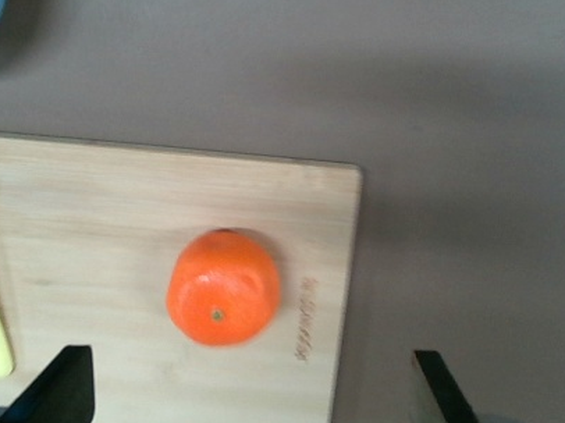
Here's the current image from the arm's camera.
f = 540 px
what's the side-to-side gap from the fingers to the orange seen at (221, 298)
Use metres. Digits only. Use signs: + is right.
-0.030
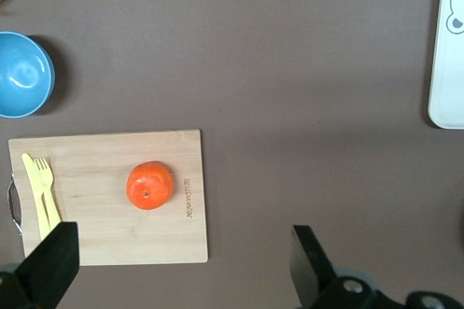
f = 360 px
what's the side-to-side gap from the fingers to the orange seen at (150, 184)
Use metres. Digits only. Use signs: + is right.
-0.079
